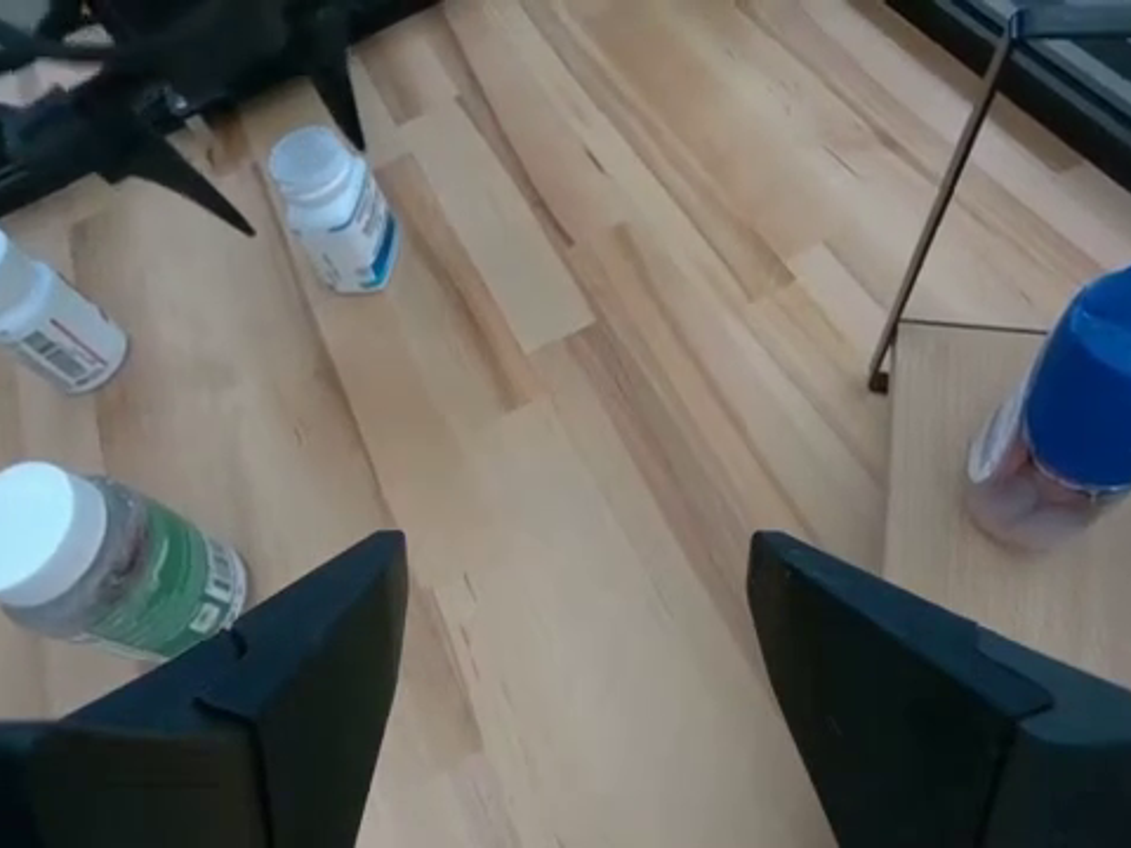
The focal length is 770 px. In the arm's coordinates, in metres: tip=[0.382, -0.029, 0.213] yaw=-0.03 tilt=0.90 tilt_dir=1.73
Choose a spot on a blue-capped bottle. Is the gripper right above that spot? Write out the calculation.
Blue-capped bottle: at (1120, 403)
Where the gripper would land: (670, 754)
Gap right in the picture ≈ 0.125 m
Gap up in the picture ≈ 0.064 m
Picture right, in the arm's axes = (cos(yaw), sin(yaw)) = (cos(-0.03), sin(-0.03)) = (1.000, -0.030)
Picture up, in the arm's axes = (-sin(yaw), cos(yaw)) = (0.030, 1.000)
Move = gap right × picture right + gap up × picture up = 0.125 × (1.000, -0.030) + 0.064 × (0.030, 1.000) = (0.127, 0.060) m
Goal = tip + move = (0.382, -0.029) + (0.127, 0.060) = (0.509, 0.031) m
Length of the move = √(0.127² + 0.060²) = 0.140 m
Lined up (within 0.02 m)? 0.140 ≥ 0.02, so no
